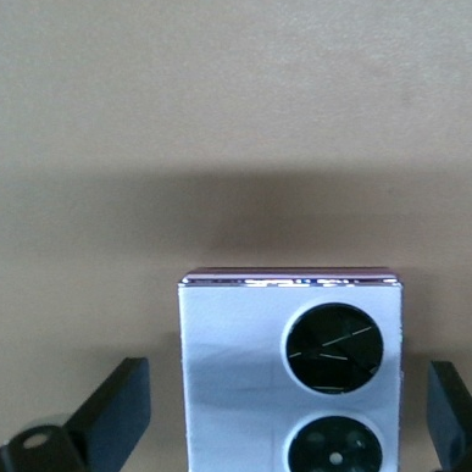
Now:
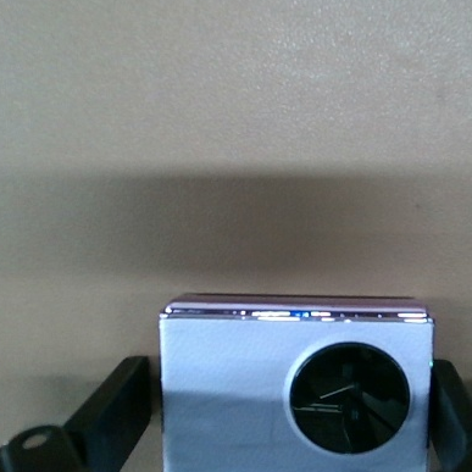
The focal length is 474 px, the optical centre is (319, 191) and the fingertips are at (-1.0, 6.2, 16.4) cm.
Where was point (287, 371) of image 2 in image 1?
[283, 327]
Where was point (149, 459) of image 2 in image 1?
[173, 400]
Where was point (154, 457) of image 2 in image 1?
[177, 399]
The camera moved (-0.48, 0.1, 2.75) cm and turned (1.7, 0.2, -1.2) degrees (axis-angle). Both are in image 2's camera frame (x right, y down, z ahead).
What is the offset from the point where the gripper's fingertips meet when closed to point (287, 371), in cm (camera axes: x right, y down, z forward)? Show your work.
In image 1: (283, 327)
Lens distortion: small
Without the rotation = (283, 327) rotated by (-1.7, -0.2, 1.2) degrees = (278, 342)
Parallax in y = 342 - 371 = -29 px
Pixels from centre = 342 - 191 = 151 px
Depth = (focal length × move down - pixels from centre × move ahead) / parallax = (474 × 0.1 - 151 × 2.75) / (-29) = (47.4 - 415.25) / (-29) = -367.85 / (-29) = 12.7 cm
Right of the camera = (x - centre x) × depth / focal length = (287 - 319) × 12.7 / 474 = -0.9 cm
Down from the camera = (y - centre y) × depth / focal length = (371 - 191) × 12.7 / 474 = 4.8 cm
Offset = (right, down, depth) - fingertips = (-0.9, 4.8, 12.7) - (-1.0, 6.2, 16.4) = (0.1, -1.4, -3.7) cm
Between the fingers? maybe
